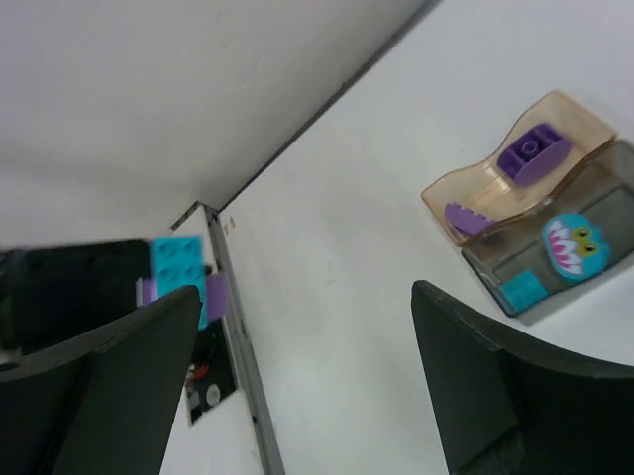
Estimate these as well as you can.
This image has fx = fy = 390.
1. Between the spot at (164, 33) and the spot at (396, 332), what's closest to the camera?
Should be the spot at (396, 332).
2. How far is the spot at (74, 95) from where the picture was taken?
It's roughly 58.3 cm from the lens.
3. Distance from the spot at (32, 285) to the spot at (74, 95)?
Around 46.4 cm.
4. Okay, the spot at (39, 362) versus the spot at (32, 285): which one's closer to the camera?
The spot at (39, 362) is closer to the camera.
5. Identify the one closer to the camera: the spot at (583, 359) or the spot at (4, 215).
It's the spot at (583, 359).
